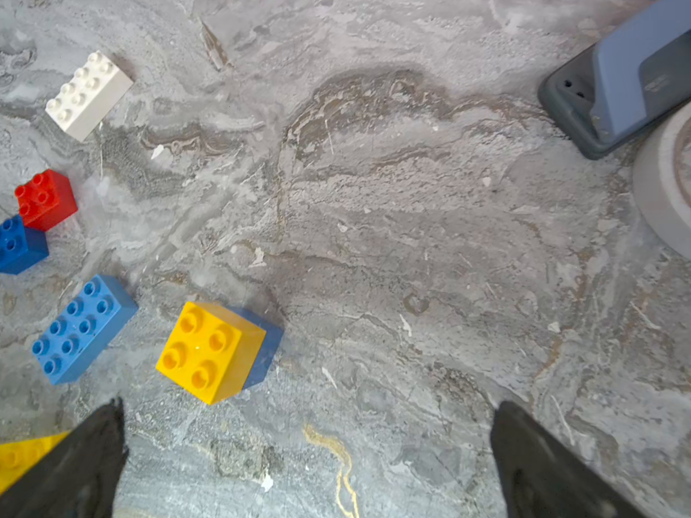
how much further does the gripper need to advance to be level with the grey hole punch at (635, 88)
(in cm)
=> roughly 15.1 centimeters
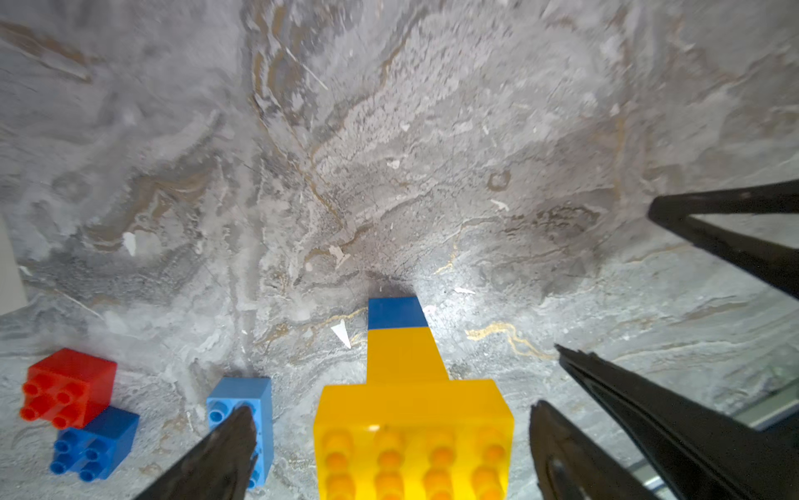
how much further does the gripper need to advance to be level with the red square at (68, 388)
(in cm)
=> roughly 4.7 centimeters
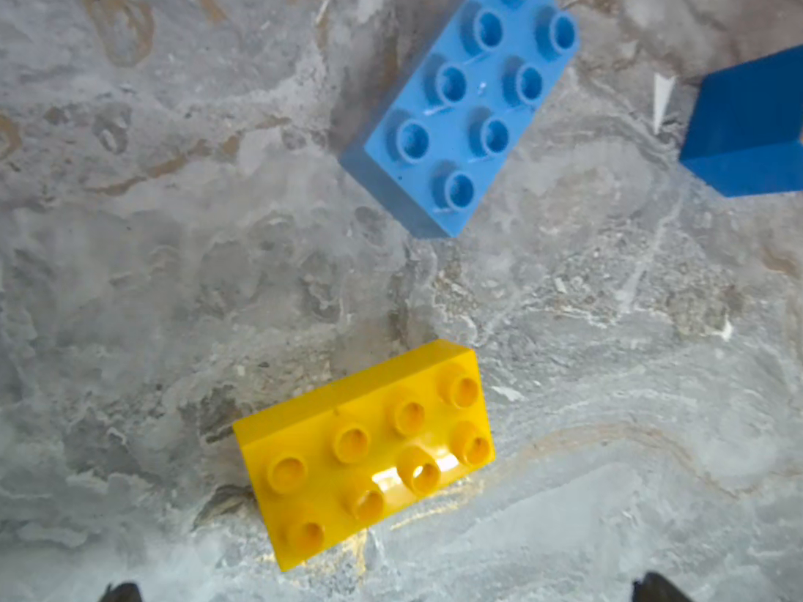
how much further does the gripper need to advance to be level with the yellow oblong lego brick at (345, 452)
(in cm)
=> roughly 2.8 centimeters
